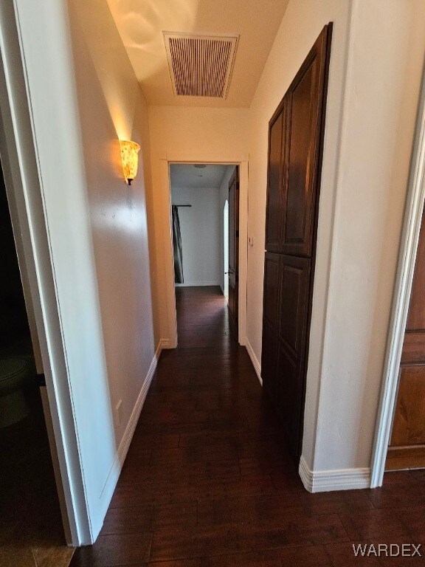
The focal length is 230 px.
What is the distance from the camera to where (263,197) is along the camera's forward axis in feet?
6.88

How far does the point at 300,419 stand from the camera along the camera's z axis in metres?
1.35

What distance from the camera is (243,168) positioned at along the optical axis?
264cm

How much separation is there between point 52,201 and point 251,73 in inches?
82.7

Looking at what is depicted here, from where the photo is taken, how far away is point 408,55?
914 millimetres

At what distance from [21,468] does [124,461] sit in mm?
596

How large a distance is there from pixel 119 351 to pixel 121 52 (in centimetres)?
207

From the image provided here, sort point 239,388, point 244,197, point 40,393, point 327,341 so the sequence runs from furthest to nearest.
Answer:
point 244,197 → point 239,388 → point 327,341 → point 40,393

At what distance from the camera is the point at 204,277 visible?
6.57 meters

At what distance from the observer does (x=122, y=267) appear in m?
1.61

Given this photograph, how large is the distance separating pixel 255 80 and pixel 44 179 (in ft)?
7.10

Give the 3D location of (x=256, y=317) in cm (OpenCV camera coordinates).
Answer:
(45, 35, 242)

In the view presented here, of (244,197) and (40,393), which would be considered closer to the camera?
(40,393)

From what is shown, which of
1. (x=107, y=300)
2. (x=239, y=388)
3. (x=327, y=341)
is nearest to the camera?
(x=327, y=341)

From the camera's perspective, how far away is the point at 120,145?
62.7 inches

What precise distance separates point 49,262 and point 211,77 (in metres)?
2.16

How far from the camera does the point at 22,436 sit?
1614mm

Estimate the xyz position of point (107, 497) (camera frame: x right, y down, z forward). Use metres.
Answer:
(-0.54, 1.11, 1.21)

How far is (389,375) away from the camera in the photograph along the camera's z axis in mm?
1152

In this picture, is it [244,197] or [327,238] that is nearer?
[327,238]

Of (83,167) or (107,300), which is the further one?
(107,300)

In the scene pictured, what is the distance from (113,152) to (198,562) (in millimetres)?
2157

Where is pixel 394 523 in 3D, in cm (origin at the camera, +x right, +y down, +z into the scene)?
(88, 116, 113)
